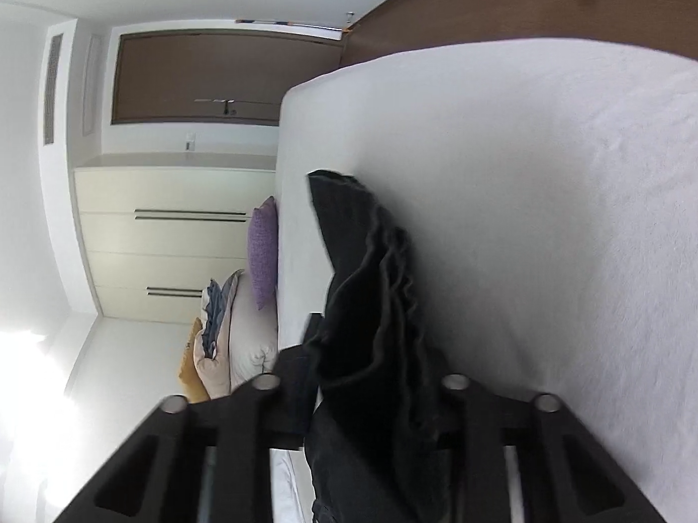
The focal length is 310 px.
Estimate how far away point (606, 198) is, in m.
0.074
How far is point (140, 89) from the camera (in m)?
1.973
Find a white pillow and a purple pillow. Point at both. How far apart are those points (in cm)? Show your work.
White pillow: at (252, 328), depth: about 122.1 cm
Purple pillow: at (263, 229), depth: about 116.1 cm
Difference across the image: about 41.7 cm
Depth difference = 122.1 - 116.1 = 6.0 cm
Straight-line distance = sqrt(difference across the image^2 + depth difference^2) = sqrt(41.7^2 + 6.0^2) = 42.1 cm
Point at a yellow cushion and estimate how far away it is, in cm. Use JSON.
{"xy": [188, 376], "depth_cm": 117.6}
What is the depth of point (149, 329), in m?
2.327
